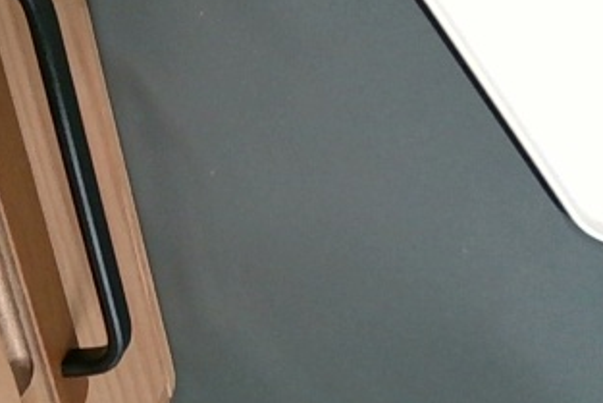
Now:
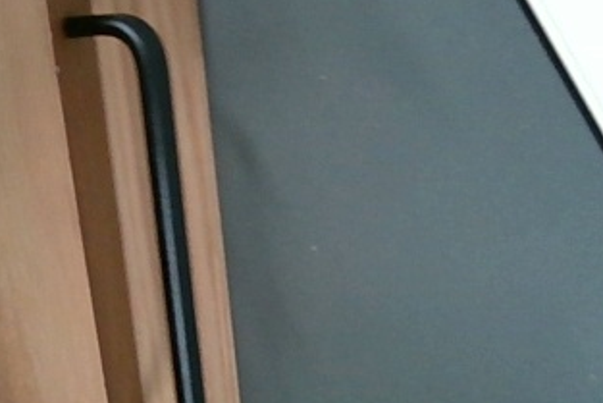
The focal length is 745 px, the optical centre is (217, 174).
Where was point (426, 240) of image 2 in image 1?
[310, 150]
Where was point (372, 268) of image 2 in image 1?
[267, 183]
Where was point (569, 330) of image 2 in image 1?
[440, 213]
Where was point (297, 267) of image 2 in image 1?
[199, 191]
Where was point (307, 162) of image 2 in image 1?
[196, 94]
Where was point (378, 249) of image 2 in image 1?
[269, 165]
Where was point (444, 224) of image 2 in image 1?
[324, 134]
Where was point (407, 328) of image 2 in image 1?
[304, 233]
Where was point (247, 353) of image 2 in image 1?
[164, 278]
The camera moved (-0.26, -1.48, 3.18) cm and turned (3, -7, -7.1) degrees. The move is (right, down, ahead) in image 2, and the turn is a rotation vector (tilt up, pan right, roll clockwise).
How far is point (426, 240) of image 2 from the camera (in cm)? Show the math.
Same point in image 1: (310, 150)
Lens distortion: small
Without the rotation = (310, 150) rotated by (-3, 7, 7.1) degrees = (404, 207)
Parallax in y = 207 - 240 = -33 px
Pixels from centre = 207 - 174 = 33 px
Depth = (focal length · move down - pixels from centre · move ahead) / parallax = (745 · (-1.48) - 33 · 3.18) / (-33) = (-1102.6 - 104.94) / (-33) = -1207.54 / (-33) = 36.6 cm
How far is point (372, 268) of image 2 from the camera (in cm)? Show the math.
Same point in image 1: (267, 183)
Lens distortion: small
Without the rotation = (267, 183) rotated by (-3, 7, 7.1) degrees = (356, 234)
Parallax in y = 234 - 268 = -34 px
Pixels from centre = 234 - 174 = 60 px
Depth = (focal length · move down - pixels from centre · move ahead) / parallax = (745 · (-1.48) - 60 · 3.18) / (-34) = (-1102.6 - 190.8) / (-34) = -1293.4 / (-34) = 38.0 cm
